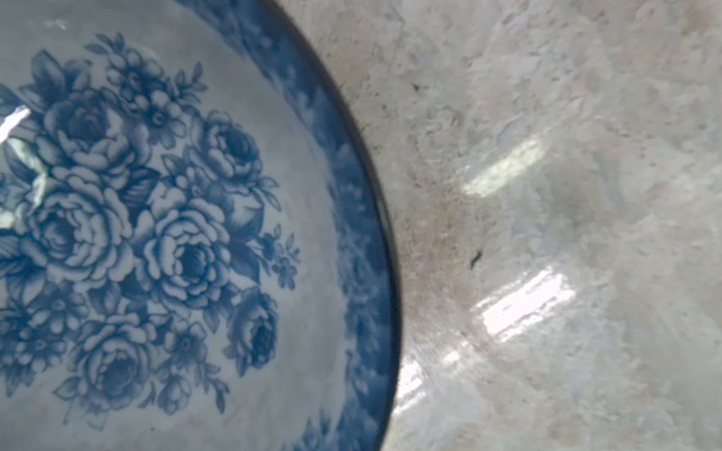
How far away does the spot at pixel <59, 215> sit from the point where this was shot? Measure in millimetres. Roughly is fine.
Approximately 120 mm.
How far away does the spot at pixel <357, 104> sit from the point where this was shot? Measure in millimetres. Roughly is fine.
Approximately 122 mm.
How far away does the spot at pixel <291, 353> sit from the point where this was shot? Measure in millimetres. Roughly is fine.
Approximately 112 mm.
